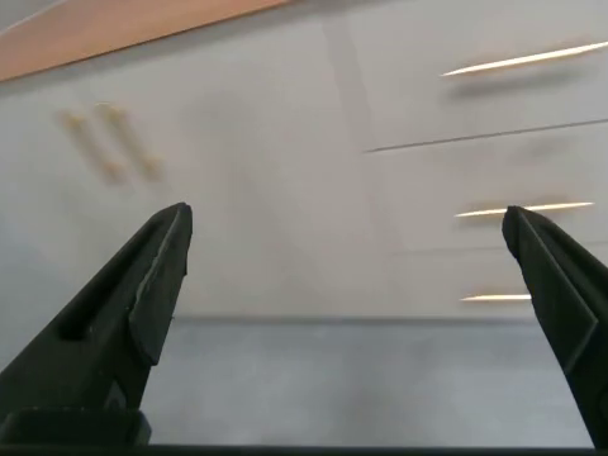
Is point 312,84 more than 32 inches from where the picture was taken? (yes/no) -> no
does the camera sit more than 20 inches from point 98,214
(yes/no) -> yes
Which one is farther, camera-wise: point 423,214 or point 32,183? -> point 32,183
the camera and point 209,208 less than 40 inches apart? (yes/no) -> yes
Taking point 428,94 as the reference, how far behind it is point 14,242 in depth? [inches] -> about 17.8 inches
